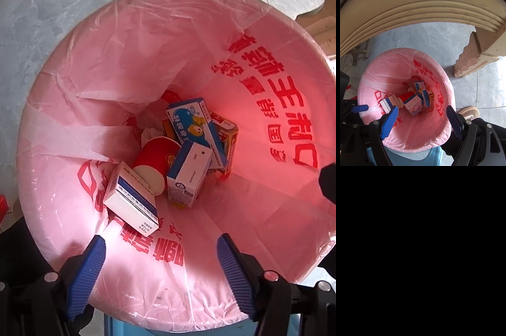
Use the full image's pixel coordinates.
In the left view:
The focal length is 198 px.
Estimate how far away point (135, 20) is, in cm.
8.4
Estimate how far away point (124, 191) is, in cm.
19.2
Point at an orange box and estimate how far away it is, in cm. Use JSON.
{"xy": [228, 143], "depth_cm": 26.3}
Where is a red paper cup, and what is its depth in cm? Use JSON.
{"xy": [153, 165], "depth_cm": 25.4}
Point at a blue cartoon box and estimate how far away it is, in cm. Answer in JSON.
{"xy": [193, 127], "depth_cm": 26.4}
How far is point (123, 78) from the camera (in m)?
0.142
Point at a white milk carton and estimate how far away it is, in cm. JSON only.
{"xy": [188, 173], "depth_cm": 24.6}
